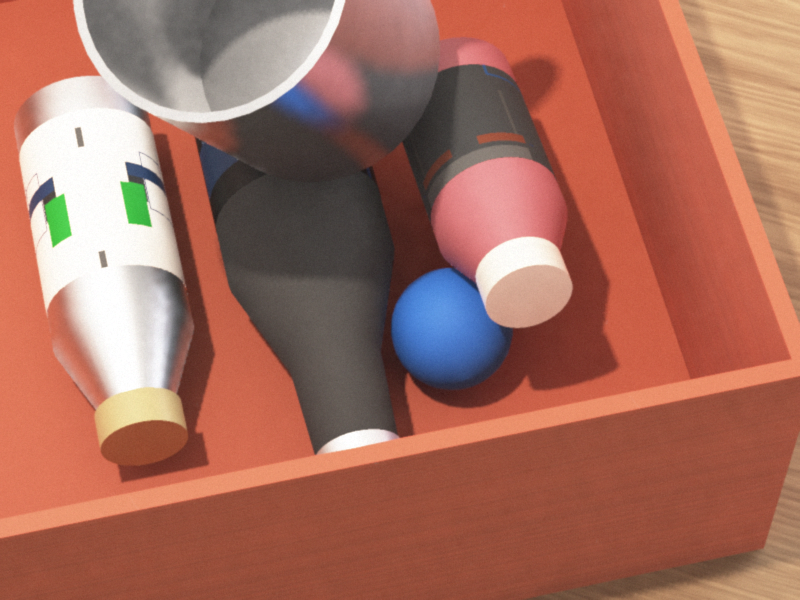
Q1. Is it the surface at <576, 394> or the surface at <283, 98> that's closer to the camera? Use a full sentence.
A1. Between the surface at <576, 394> and the surface at <283, 98>, the one more in the foreground is the surface at <283, 98>.

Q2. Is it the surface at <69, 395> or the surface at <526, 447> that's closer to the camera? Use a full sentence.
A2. Between the surface at <69, 395> and the surface at <526, 447>, the one more in the foreground is the surface at <526, 447>.

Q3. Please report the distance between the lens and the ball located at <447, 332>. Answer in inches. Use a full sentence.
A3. The image puts the ball located at <447, 332> at a depth of 31.4 inches.

